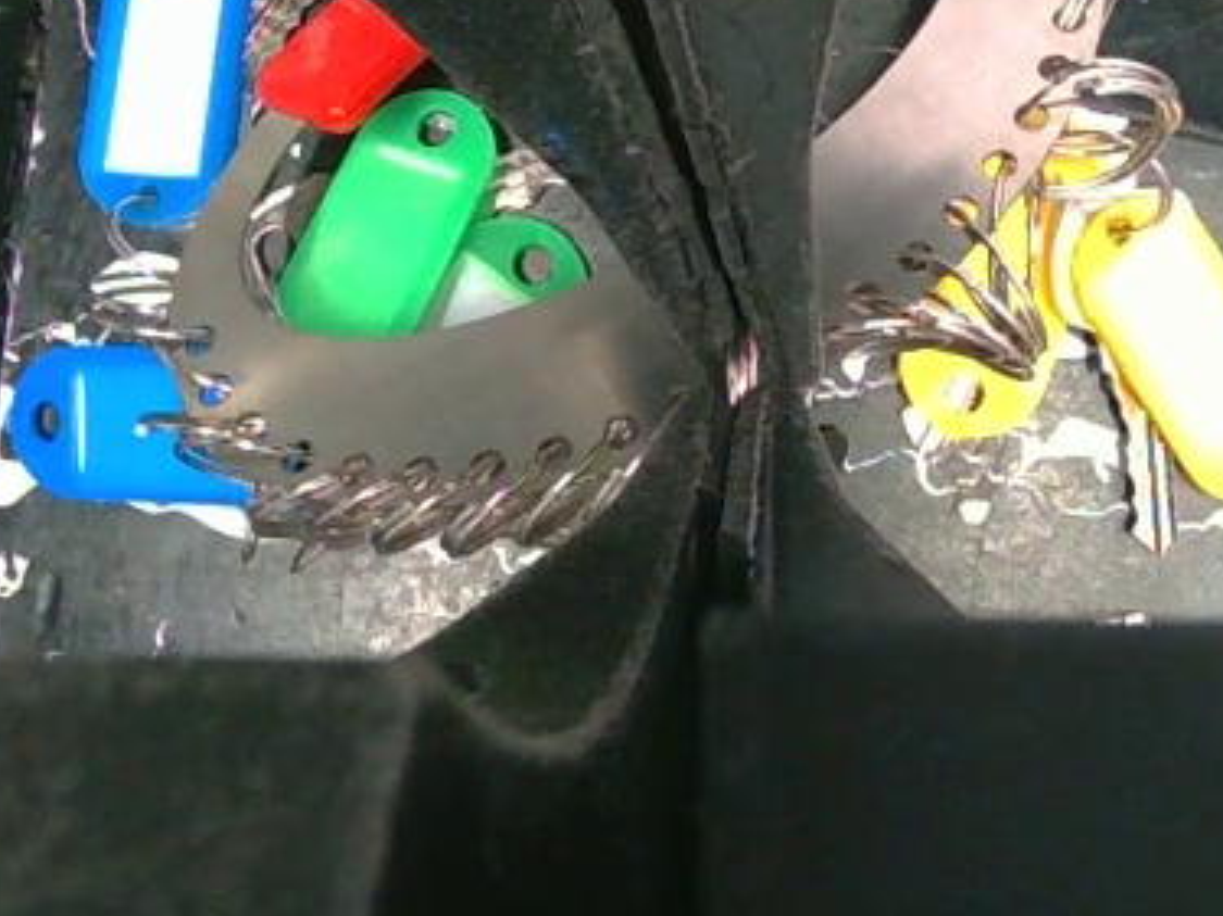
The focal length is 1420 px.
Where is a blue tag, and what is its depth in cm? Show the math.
Position in the image: (161, 125)
Endpoints: (99, 53), (238, 75)
Span in pixels = √((238 − 99)² + (75 − 53)²) = 141 px
True span ≈ 2.0 cm
Distance = focal length × true span ÷ span in pixels = 1420 × 2.0 ÷ 141 = 20.1 cm
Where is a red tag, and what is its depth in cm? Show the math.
Position in the image: (353, 57)
Endpoints: (298, 30), (374, 107)
Span in pixels = √((374 − 298)² + (107 − 30)²) = 108 px
True span ≈ 1.5 cm
Distance = focal length × true span ÷ span in pixels = 1420 × 1.5 ÷ 108 = 19.7 cm
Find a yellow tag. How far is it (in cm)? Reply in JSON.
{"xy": [1188, 337], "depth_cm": 20.4}
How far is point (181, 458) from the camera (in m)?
0.193
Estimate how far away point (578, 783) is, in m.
0.045
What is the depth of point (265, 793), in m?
0.031
